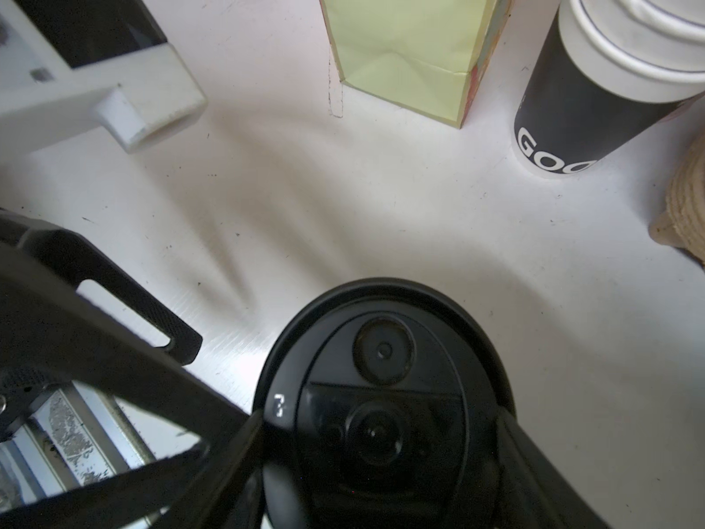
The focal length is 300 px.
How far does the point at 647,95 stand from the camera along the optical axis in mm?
126

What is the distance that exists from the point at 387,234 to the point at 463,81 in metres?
0.105

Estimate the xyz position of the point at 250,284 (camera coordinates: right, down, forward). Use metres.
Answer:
(-0.074, 0.013, 0.223)

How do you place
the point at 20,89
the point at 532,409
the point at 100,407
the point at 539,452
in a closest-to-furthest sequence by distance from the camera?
the point at 539,452
the point at 20,89
the point at 532,409
the point at 100,407

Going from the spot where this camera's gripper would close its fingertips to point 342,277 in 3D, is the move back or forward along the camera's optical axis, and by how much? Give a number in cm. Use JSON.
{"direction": "forward", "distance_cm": 12.1}

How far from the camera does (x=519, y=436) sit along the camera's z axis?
7.9 cm

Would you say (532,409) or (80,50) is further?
(532,409)

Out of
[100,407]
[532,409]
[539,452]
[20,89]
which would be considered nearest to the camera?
[539,452]

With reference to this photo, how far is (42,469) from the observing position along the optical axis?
213 mm

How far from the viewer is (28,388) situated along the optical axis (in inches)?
8.41

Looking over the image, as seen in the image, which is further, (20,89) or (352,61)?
(352,61)

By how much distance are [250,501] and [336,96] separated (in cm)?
25.0

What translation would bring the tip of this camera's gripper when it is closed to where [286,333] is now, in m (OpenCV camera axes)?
(-0.028, -0.029, 0.002)

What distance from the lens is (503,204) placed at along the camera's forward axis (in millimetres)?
214

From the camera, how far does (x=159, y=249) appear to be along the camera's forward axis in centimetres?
23.6

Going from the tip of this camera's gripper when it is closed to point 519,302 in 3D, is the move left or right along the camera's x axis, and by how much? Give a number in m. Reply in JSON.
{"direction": "right", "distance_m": 0.110}

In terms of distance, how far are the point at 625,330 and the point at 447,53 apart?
0.671ft

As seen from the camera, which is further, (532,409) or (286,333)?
(532,409)

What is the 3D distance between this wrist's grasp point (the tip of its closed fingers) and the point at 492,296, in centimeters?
14.3

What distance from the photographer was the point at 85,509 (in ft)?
0.272

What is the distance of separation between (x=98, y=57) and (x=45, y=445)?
0.242 meters

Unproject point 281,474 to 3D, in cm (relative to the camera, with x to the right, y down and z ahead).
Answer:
(-1.9, 5.4, 8.4)

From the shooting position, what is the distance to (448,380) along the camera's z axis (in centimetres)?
8.6

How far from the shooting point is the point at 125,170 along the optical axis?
25.3cm

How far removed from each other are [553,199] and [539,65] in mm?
89

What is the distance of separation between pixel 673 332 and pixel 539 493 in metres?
0.209

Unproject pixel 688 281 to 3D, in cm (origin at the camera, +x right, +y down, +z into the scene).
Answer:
(23.0, 1.1, 18.7)
